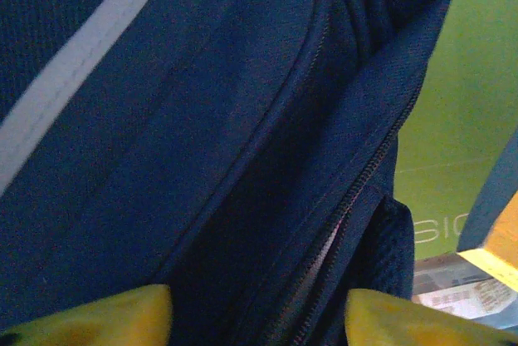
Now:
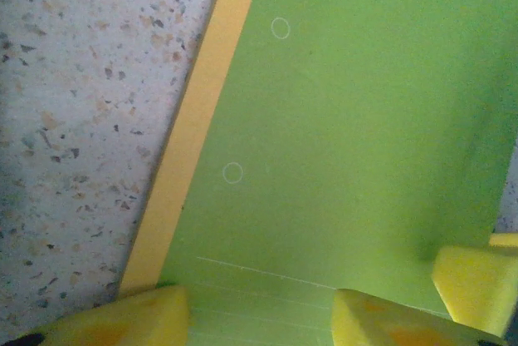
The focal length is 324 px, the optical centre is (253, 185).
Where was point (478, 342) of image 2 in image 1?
on the gripper
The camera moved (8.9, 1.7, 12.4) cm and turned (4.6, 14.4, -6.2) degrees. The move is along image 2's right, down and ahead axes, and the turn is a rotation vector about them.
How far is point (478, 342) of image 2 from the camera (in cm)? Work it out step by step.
Match in image 1: it moves with the camera, so can't triangulate
Estimated depth ~ 6.2 cm
